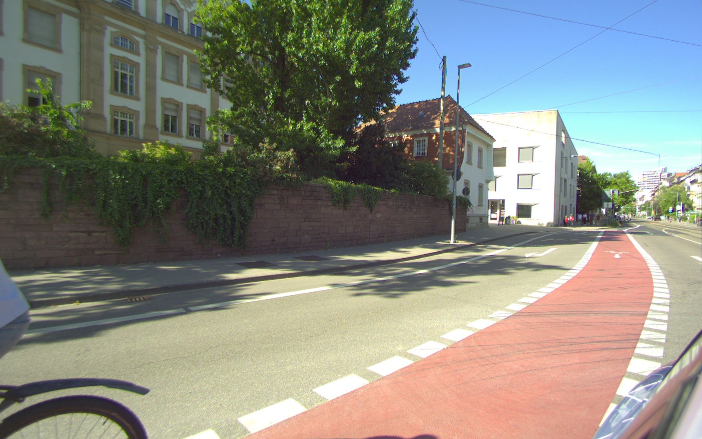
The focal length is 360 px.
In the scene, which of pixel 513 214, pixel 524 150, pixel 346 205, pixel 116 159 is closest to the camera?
pixel 116 159

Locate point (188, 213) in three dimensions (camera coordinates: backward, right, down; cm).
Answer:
(-1002, -435, -4)

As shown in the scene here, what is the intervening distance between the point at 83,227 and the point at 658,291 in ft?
42.0

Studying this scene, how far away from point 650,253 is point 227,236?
15.8 m

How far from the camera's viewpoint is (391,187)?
2019cm

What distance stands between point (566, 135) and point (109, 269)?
5656cm

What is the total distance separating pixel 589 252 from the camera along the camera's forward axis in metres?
14.6

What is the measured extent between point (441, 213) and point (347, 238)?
388 inches

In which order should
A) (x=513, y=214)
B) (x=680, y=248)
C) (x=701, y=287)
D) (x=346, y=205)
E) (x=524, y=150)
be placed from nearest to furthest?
(x=701, y=287) < (x=346, y=205) < (x=680, y=248) < (x=513, y=214) < (x=524, y=150)

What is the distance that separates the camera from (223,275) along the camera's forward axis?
330 inches

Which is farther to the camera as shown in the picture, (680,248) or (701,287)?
(680,248)

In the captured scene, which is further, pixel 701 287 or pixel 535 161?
pixel 535 161

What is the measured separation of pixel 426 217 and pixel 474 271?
10.8 metres

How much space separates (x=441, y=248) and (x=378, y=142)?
8083 mm

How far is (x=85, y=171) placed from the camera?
28.4 ft

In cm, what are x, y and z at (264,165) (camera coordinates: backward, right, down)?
(-1171, -264, -154)

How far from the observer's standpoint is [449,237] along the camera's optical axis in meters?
20.6

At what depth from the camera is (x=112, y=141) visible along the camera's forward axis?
2717cm

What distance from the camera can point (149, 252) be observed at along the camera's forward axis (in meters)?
9.62

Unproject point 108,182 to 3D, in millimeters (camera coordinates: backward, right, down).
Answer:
(-8906, -5847, -779)

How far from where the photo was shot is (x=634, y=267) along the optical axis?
10.8m

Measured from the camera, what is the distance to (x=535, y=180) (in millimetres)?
45236

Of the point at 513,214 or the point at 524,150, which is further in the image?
the point at 524,150
